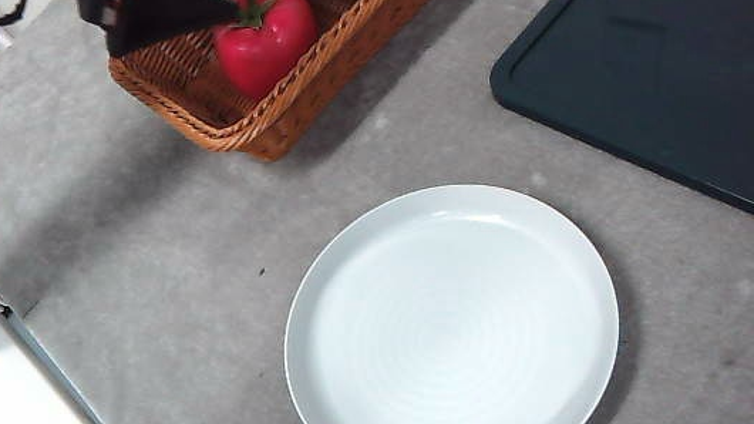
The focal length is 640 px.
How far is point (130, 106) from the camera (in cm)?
58.8
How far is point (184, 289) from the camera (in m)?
0.469
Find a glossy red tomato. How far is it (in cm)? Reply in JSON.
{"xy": [259, 47], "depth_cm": 44.3}
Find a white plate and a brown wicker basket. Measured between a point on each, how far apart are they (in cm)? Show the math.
White plate: at (451, 326), depth ≈ 37.0 cm
Brown wicker basket: at (174, 76), depth ≈ 54.9 cm
Gap in the image plane ≈ 28.8 cm
Depth gap = 54.9 - 37.0 = 17.9 cm
Total distance = sqrt(gap in the image plane^2 + depth gap^2) = sqrt(28.8^2 + 17.9^2) = 33.9 cm
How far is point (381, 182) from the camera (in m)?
0.436
